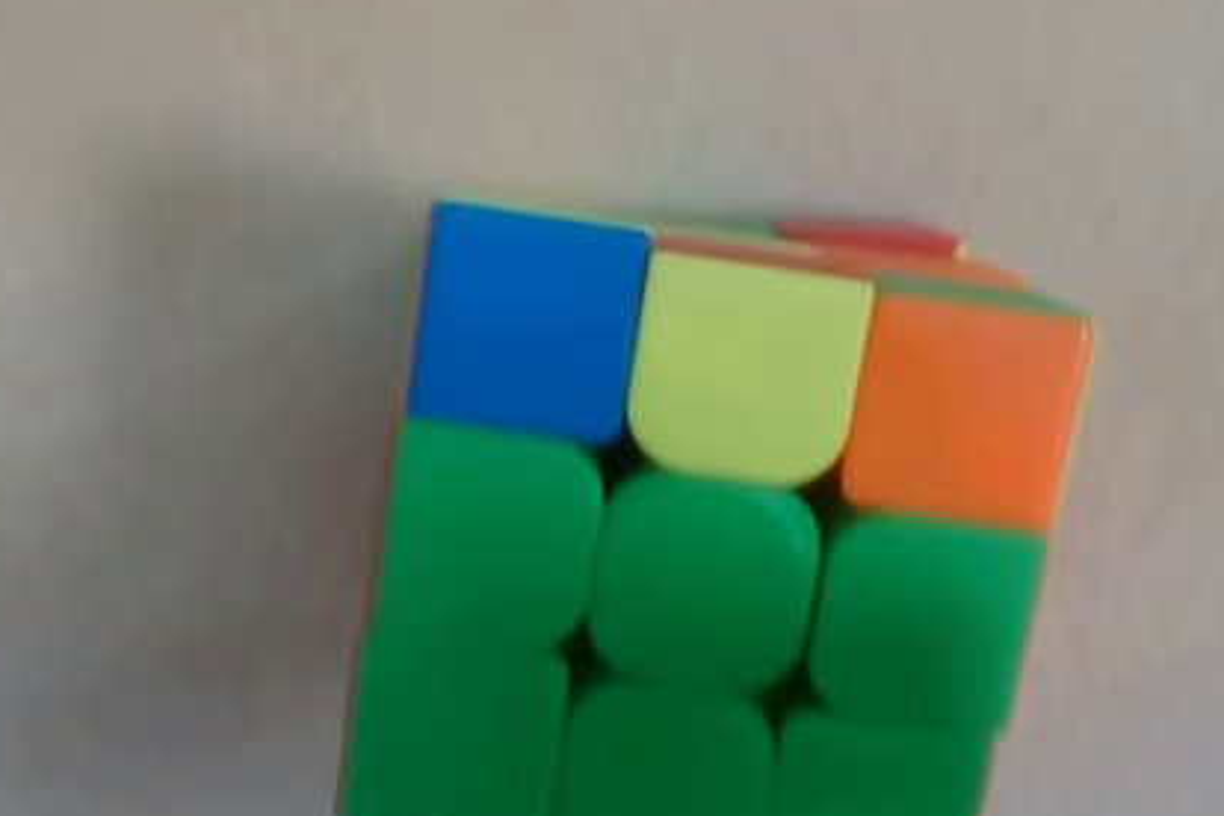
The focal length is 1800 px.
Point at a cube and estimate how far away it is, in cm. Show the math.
Pixel: (708, 578)
Edge pixels: (389, 486), (1036, 598)
Size in pixels = sqrt((1036 - 389)^2 + (598 - 486)^2) = 657 px
Actual size: about 5.0 cm
Distance = focal length * actual size / size in pixels = 1800 * 5.0 / 657 = 13.7 cm
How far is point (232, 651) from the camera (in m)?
0.207
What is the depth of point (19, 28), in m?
0.193
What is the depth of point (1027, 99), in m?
0.195
